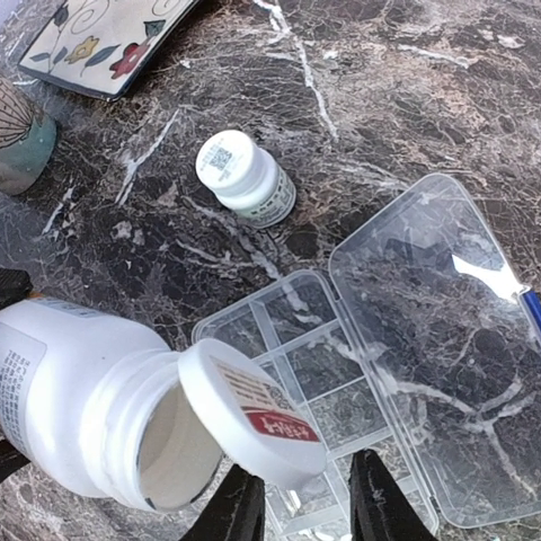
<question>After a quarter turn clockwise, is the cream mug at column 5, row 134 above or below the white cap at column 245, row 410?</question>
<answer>Above.</answer>
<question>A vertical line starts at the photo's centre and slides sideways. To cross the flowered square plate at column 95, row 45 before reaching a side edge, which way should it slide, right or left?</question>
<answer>Left.</answer>
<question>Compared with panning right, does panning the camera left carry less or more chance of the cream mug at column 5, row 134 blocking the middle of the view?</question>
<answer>More.</answer>
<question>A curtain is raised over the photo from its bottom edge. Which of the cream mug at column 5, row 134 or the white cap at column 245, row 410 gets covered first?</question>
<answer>The white cap.</answer>
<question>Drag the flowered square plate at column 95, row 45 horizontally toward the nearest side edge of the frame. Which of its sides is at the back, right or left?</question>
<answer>Right.</answer>
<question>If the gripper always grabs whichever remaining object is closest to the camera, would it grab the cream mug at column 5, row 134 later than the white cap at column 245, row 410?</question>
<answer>Yes.</answer>
